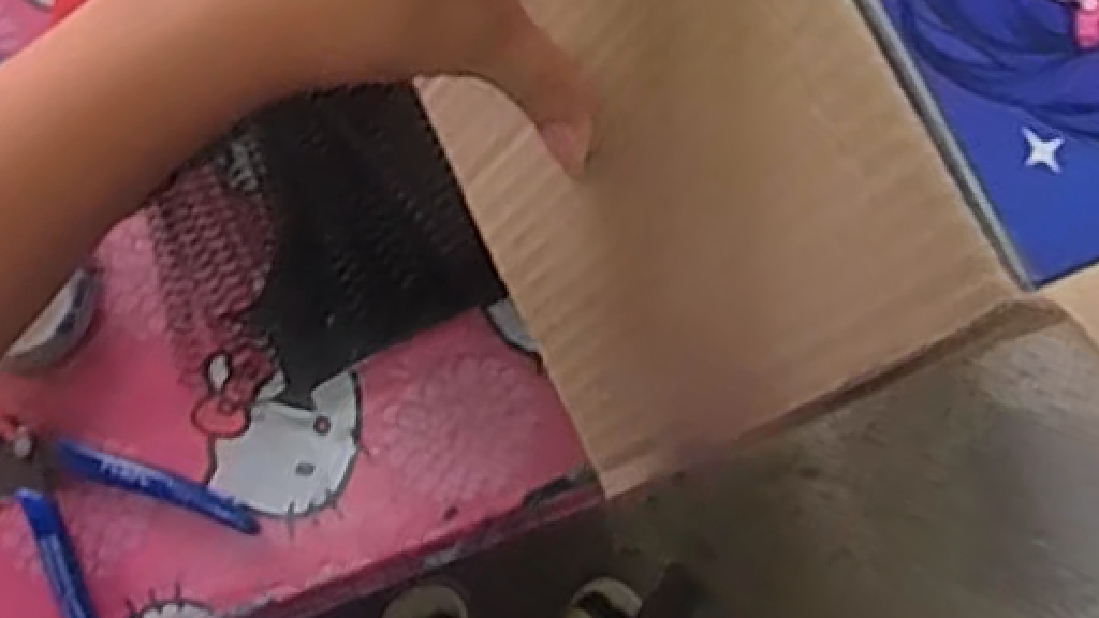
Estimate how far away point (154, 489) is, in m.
0.54
